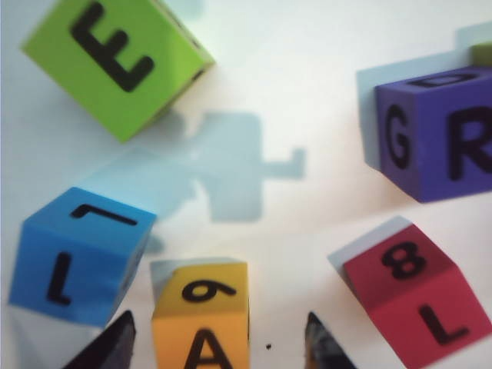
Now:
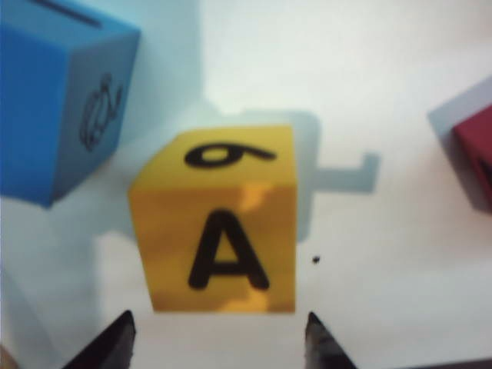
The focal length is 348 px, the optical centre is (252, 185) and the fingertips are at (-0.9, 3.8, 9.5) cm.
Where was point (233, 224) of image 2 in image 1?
[211, 336]
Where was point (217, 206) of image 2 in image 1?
[201, 326]
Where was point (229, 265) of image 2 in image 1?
[208, 359]
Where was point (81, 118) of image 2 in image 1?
[123, 279]
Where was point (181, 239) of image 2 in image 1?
[180, 346]
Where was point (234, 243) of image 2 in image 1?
[212, 346]
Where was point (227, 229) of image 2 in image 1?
[208, 338]
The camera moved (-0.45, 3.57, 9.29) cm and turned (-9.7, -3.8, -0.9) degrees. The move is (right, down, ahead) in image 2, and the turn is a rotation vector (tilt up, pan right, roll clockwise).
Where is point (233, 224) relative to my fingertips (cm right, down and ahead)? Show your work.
Same point in image 1: (211, 336)
Lens distortion: small
Without the rotation = (211, 336) rotated by (9.7, 3.8, 0.9) degrees = (234, 269)
Disparity in y = 269 - 224 = 45 px
Pixels from centre = 269 - 185 = 84 px
Depth = (focal length * move down - pixels from centre * move ahead) / disparity = (348 * 3.57 - 84 * 9.29) / 45 = (1242.36 - 780.36) / 45 = 462 / 45 = 10.3 cm
Right of the camera = (x - centre x) * depth / focal length = (233 - 252) * 10.3 / 348 = -0.6 cm
Down from the camera = (y - centre y) * depth / focal length = (224 - 185) * 10.3 / 348 = 1.2 cm
Offset = (right, down, depth) - fingertips = (-0.6, 1.2, 10.3) - (-0.9, 3.8, 9.5) = (0.3, -2.6, 0.8) cm
Between the fingers? no
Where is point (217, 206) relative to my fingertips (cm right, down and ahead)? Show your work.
Same point in image 1: (201, 326)
Lens distortion: small
Without the rotation = (201, 326) rotated by (9.7, 3.8, 0.9) degrees = (225, 260)
Disparity in y = 260 - 206 = 54 px
Pixels from centre = 260 - 185 = 75 px
Depth = (focal length * move down - pixels from centre * move ahead) / disparity = (348 * 3.57 - 75 * 9.29) / 54 = (1242.36 - 696.75) / 54 = 545.61 / 54 = 10.1 cm
Right of the camera = (x - centre x) * depth / focal length = (217 - 252) * 10.1 / 348 = -1.0 cm
Down from the camera = (y - centre y) * depth / focal length = (206 - 185) * 10.1 / 348 = 0.6 cm
Offset = (right, down, depth) - fingertips = (-1.0, 0.6, 10.1) - (-0.9, 3.8, 9.5) = (-0.1, -3.2, 0.6) cm
Between the fingers? no
